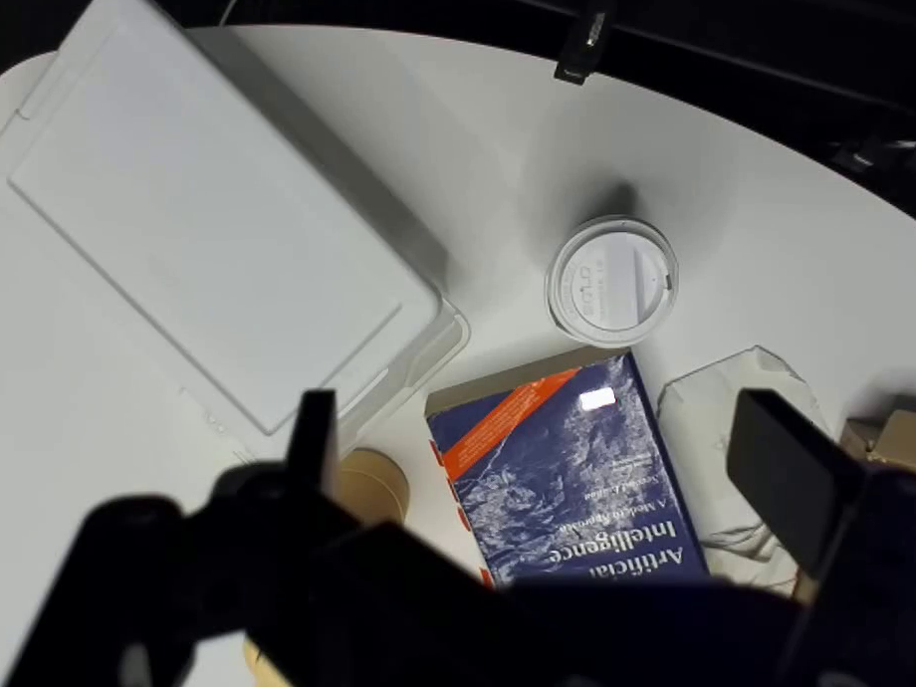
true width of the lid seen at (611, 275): 8.8 centimeters
